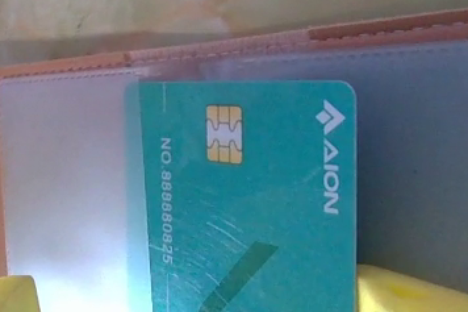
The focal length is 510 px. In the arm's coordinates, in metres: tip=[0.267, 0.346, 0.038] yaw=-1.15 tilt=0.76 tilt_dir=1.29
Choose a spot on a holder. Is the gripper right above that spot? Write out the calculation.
Holder: pixel (462, 132)
Where the gripper would land: (199, 288)
Error right in the image ≈ 0.043 m
Error up in the image ≈ 0.029 m
Image right, in the arm's axes = (cos(yaw), sin(yaw)) = (cos(-1.15), sin(-1.15)) = (0.408, -0.913)
Image up, in the arm's axes = (-sin(yaw), cos(yaw)) = (0.913, 0.408)
Move = error right × image right + error up × image up = 0.043 × (0.408, -0.913) + 0.029 × (0.913, 0.408) = (0.044, -0.027) m
Goal = tip + move = (0.267, 0.346) + (0.044, -0.027) = (0.311, 0.319) m
Length of the move = √(0.044² + (-0.027)²) = 0.052 m
Lined up (within 0.02 m)? 0.052 ≥ 0.02, so no
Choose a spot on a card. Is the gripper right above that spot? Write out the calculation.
Card: pixel (243, 244)
Where the gripper would land: (199, 288)
Error right in the image ≈ 0.010 m
Error up in the image ≈ 0.010 m
Image right, in the arm's axes = (cos(yaw), sin(yaw)) = (cos(-1.15), sin(-1.15)) = (0.408, -0.913)
Image up, in the arm's axes = (-sin(yaw), cos(yaw)) = (0.913, 0.408)
Move = error right × image right + error up × image up = 0.010 × (0.408, -0.913) + 0.010 × (0.913, 0.408) = (0.013, -0.005) m
Goal = tip + move = (0.267, 0.346) + (0.013, -0.005) = (0.280, 0.341) m
Length of the move = √(0.013² + (-0.005)²) = 0.014 m
Lined up (within 0.02 m)? 0.014 < 0.02, so yes
